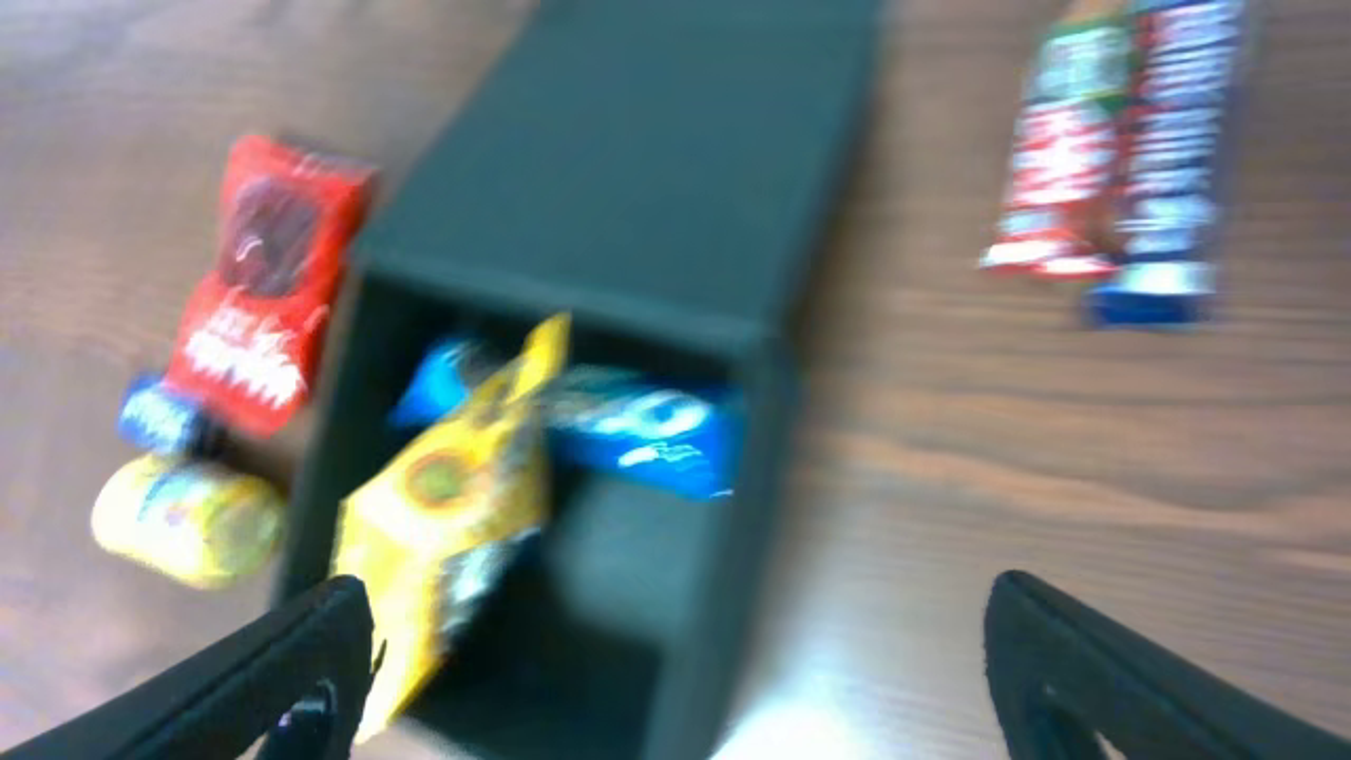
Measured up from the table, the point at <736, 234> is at 5.9 cm.
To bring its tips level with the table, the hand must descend 21.4 cm.
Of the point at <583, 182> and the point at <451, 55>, the point at <451, 55> is lower.
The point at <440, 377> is 4.5 cm above the table.
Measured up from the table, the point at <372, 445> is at 4.5 cm.
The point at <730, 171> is 4.3 cm above the table.
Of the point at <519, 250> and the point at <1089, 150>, the point at <519, 250> is higher.
